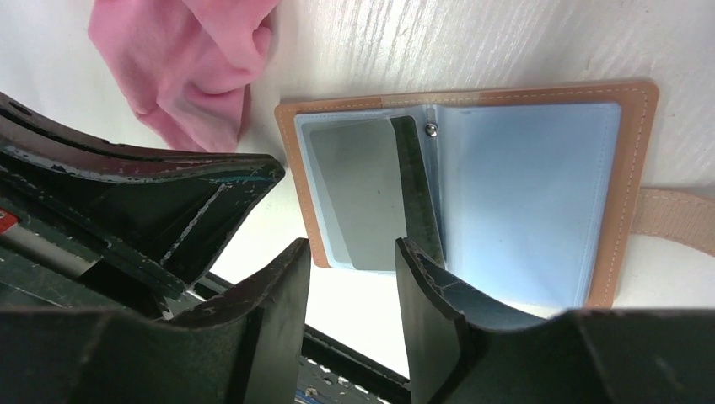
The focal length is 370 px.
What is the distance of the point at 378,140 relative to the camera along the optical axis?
0.551 ft

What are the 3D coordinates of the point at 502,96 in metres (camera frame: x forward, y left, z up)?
(0.145, -0.059, 0.043)

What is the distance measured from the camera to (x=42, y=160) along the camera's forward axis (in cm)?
11.7

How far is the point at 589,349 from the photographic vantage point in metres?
0.031

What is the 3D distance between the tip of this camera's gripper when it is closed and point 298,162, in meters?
0.072

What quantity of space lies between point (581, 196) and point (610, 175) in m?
0.013

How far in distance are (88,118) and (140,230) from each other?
16.2 centimetres

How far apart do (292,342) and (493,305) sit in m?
0.056

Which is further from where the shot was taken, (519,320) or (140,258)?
(140,258)

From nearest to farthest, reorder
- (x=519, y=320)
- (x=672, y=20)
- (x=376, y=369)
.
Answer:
(x=519, y=320), (x=672, y=20), (x=376, y=369)

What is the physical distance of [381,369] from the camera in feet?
0.897

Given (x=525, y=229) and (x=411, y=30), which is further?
(x=525, y=229)

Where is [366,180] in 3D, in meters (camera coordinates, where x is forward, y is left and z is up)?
(0.182, -0.005, 0.011)

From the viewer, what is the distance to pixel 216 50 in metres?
0.170

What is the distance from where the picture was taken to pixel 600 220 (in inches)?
6.01

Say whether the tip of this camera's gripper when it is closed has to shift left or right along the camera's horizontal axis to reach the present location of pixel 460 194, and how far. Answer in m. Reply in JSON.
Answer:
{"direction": "right", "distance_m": 0.051}

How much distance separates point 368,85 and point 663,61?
106 millimetres

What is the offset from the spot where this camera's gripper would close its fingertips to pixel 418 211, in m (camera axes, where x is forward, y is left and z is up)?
(0.029, -0.032, 0.013)

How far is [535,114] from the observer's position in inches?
5.63

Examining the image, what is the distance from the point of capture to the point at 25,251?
0.388 feet

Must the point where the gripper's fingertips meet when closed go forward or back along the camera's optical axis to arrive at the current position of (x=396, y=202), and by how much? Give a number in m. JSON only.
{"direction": "forward", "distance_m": 0.032}

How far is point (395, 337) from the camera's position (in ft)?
0.815

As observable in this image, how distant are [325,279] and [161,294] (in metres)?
0.106

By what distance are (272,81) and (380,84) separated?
59 mm

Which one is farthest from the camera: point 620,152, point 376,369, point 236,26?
point 376,369

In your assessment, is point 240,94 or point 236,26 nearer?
point 236,26

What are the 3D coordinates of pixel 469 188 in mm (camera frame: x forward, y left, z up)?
(169, -53, 7)
